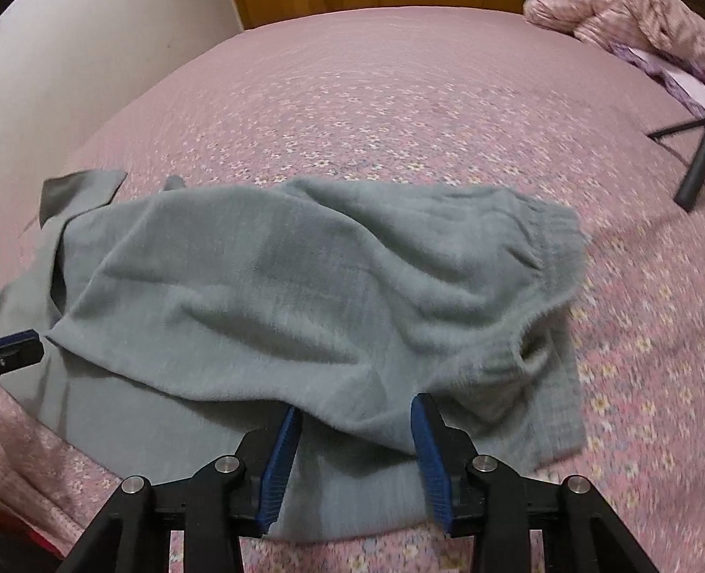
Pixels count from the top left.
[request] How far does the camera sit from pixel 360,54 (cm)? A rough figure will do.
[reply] Approx. 43 cm.
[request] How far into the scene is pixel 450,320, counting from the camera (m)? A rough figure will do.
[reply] Approx. 0.12 m.
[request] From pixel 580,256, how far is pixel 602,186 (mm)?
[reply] Approx. 125 mm.
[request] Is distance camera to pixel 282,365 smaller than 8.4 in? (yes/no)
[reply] Yes.
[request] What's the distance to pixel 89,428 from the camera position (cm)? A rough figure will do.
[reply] Approx. 14 cm.
